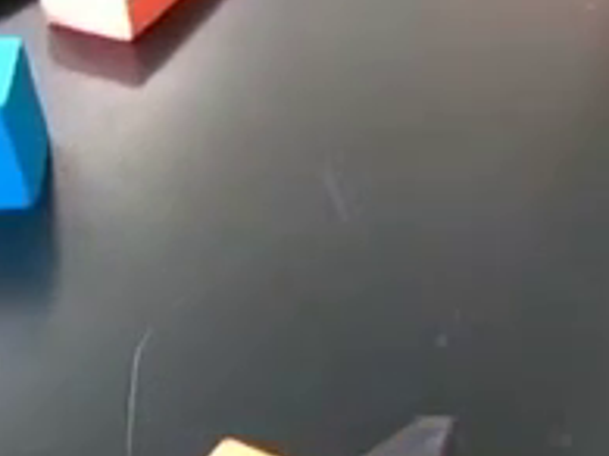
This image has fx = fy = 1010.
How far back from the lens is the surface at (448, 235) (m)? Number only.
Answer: 0.258
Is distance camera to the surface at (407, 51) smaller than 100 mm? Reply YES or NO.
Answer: NO
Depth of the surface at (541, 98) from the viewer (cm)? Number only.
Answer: 29.9
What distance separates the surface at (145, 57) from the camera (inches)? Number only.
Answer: 12.8
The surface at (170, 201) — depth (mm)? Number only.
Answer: 275
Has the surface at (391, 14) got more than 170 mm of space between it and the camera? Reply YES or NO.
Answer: YES
